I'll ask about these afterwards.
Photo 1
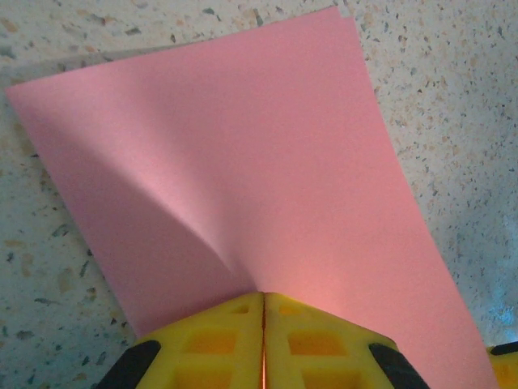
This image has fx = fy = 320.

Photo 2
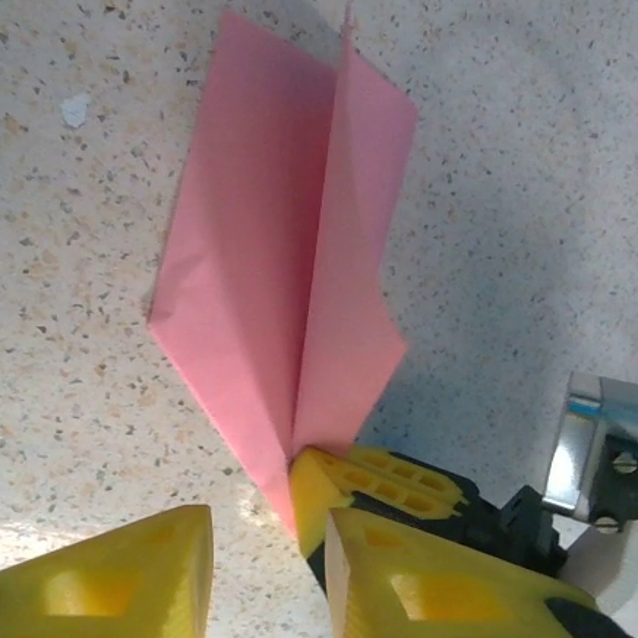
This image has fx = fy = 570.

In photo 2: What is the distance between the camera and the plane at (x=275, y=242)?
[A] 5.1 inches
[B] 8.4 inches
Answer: [B]
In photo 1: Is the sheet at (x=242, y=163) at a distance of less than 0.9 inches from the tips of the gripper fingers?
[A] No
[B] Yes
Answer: [A]
